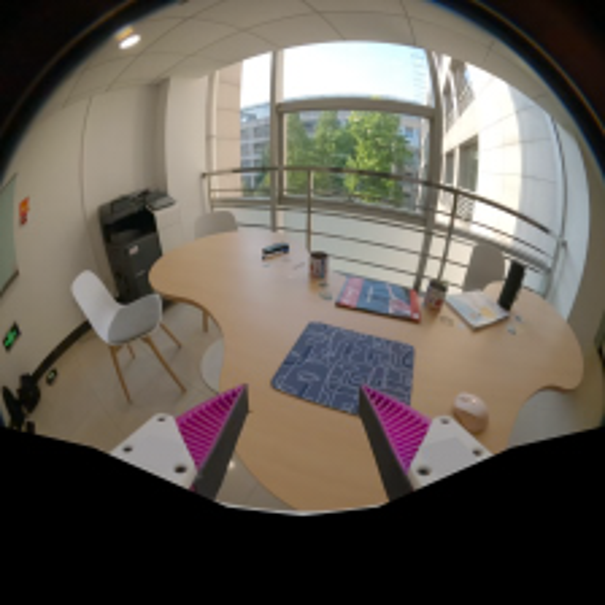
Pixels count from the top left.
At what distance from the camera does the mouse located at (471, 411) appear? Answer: 353 millimeters
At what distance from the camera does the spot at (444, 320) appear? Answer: 675 millimeters
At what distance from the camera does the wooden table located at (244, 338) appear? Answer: 608 millimeters
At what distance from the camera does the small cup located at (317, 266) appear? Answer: 874 millimeters
